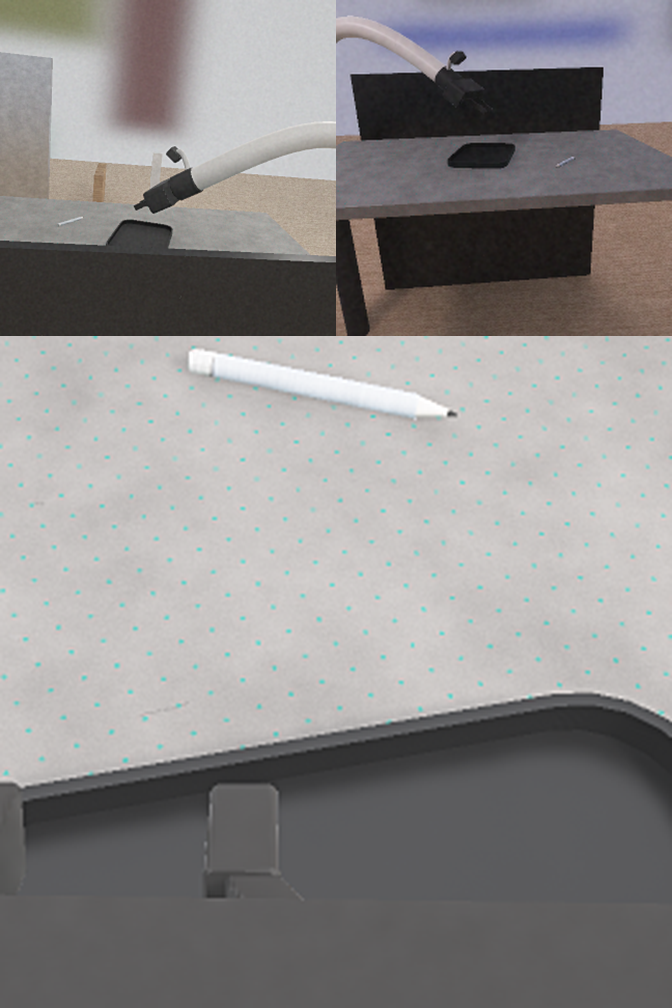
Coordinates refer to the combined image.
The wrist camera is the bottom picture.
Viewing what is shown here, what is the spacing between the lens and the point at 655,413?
0.418m

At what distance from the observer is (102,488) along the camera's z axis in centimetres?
37.1

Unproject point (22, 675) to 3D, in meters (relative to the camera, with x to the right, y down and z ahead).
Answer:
(-0.094, 0.001, 0.323)

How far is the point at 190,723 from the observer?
319 mm

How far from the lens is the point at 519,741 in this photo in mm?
322

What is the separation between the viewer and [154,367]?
1.346 ft

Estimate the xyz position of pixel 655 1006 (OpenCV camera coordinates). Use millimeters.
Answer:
(21, 23, 77)

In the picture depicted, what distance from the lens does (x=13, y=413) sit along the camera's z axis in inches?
15.32

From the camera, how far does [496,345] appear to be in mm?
435

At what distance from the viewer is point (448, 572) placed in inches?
14.26

